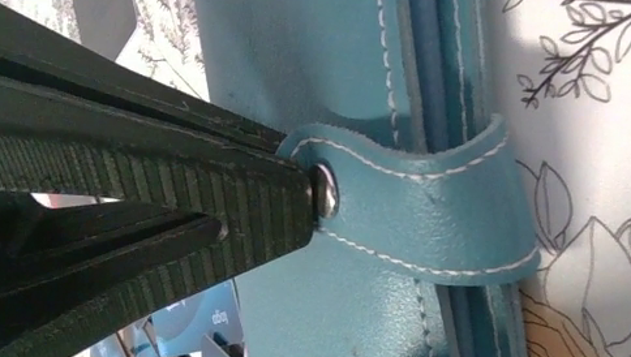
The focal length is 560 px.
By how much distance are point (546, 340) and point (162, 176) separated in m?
0.064

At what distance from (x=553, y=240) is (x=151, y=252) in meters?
0.067

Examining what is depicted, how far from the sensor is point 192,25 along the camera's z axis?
0.598 feet

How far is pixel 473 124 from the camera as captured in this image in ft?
0.264

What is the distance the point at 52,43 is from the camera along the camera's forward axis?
0.320ft

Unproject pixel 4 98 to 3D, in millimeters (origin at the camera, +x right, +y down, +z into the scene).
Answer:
(-40, -10, 82)

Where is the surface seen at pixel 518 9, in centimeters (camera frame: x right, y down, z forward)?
(3.0, -2.5, 8.0)

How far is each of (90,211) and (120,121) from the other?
0.132 feet

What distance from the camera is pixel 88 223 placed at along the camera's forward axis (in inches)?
4.61

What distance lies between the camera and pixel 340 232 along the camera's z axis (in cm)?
9.3

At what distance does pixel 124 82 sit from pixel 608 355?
0.280 ft

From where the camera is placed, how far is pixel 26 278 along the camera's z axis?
11.0cm

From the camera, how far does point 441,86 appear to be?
82 mm

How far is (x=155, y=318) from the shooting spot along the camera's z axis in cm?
24.2

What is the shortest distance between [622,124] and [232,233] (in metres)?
0.062

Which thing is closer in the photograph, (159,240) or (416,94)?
(416,94)

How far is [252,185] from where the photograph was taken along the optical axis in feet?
0.299

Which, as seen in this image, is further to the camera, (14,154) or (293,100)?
(293,100)

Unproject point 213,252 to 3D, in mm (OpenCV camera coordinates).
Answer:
(-17, 12, 97)
